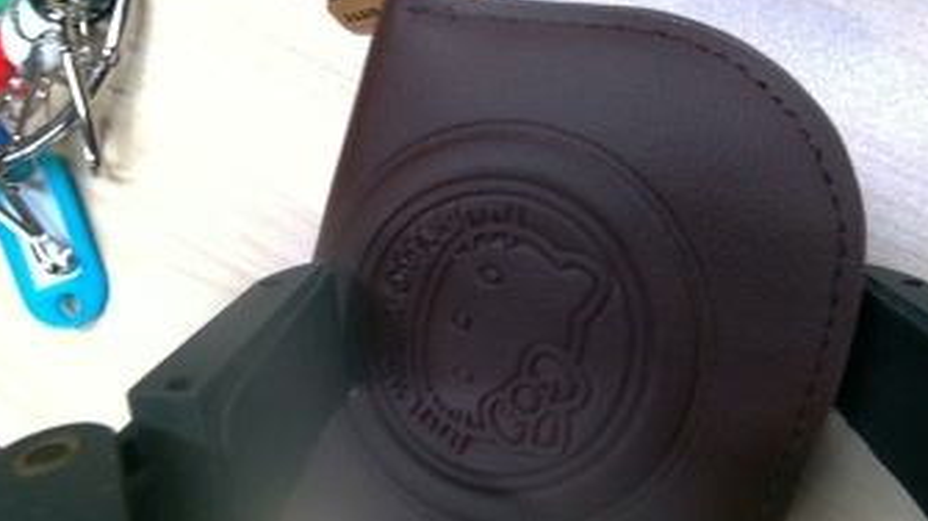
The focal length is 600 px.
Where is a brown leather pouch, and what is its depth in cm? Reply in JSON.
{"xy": [594, 173], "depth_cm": 8.7}
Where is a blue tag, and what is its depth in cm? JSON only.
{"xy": [81, 264], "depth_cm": 15.0}
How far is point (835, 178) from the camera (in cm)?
7.9
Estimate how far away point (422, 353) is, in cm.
9.7
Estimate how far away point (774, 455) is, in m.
0.084
